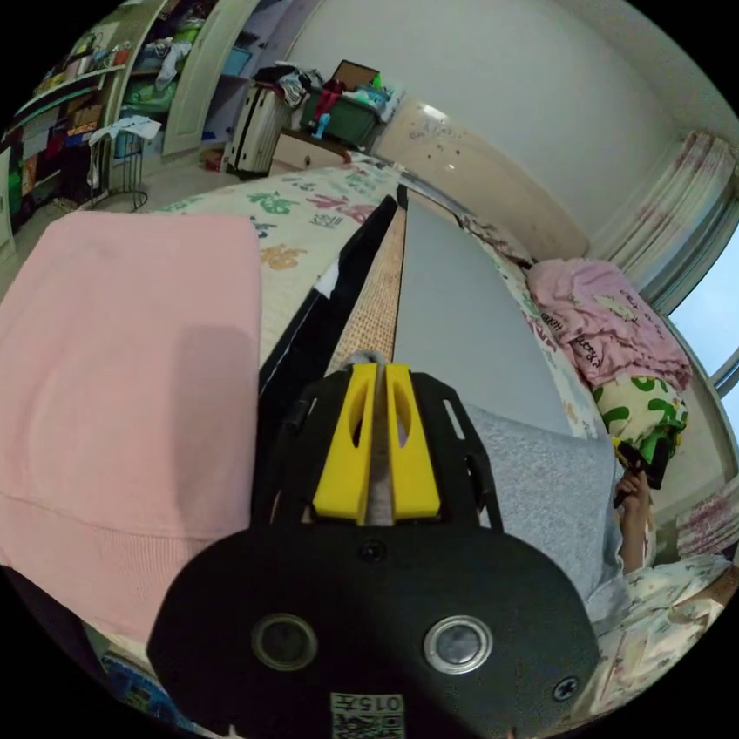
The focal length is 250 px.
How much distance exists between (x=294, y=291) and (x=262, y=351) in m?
0.114

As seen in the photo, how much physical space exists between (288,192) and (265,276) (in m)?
0.445

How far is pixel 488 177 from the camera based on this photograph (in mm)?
1616

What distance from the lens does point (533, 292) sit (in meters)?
1.187

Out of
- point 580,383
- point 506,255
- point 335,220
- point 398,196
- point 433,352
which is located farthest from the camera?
point 506,255

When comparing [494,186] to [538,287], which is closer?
[538,287]

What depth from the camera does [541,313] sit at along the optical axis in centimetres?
106.2

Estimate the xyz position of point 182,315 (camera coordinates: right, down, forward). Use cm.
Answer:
(-17.7, -4.9, 19.0)

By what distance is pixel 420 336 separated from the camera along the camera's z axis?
378 millimetres

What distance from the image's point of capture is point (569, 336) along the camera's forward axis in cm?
86.2

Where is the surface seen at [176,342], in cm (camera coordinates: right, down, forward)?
(-17.0, -2.2, 17.6)

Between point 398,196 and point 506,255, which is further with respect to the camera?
point 506,255

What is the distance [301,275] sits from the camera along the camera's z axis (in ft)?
1.136

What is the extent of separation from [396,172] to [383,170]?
0.140 m

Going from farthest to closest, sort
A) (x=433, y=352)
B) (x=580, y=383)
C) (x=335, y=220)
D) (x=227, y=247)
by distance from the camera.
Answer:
(x=580, y=383), (x=335, y=220), (x=433, y=352), (x=227, y=247)

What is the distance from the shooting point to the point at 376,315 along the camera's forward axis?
36.7 centimetres

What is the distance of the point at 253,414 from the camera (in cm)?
19.9

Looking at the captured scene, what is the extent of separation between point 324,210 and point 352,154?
4.224 ft

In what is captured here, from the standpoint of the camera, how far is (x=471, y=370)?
0.394 meters

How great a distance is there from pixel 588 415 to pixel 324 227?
1.002 meters

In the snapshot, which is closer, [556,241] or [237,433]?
[237,433]

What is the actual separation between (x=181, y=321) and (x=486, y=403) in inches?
16.34

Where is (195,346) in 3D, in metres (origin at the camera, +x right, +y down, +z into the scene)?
(-0.154, -0.019, 0.186)
